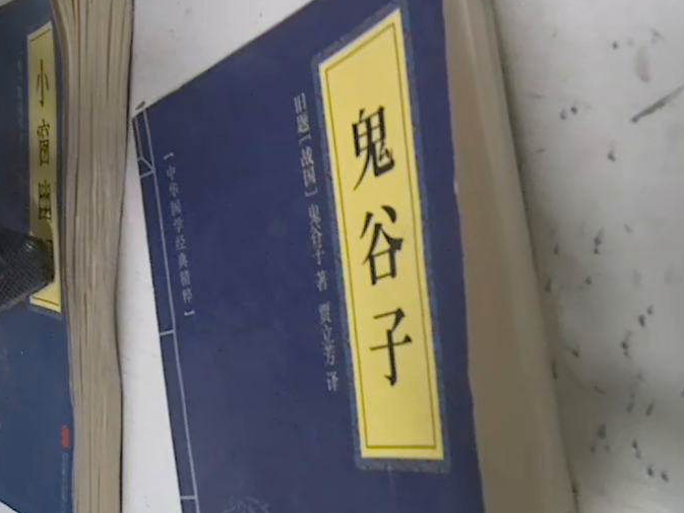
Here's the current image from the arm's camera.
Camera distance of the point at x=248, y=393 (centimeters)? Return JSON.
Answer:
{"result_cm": 19.5}
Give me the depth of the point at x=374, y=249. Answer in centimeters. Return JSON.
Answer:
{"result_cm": 15.7}
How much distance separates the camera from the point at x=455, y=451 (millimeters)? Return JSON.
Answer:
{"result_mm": 136}
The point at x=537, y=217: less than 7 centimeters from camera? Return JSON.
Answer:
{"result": false}
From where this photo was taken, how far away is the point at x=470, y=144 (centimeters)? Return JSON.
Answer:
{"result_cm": 13.9}
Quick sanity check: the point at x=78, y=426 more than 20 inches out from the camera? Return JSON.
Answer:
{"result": false}
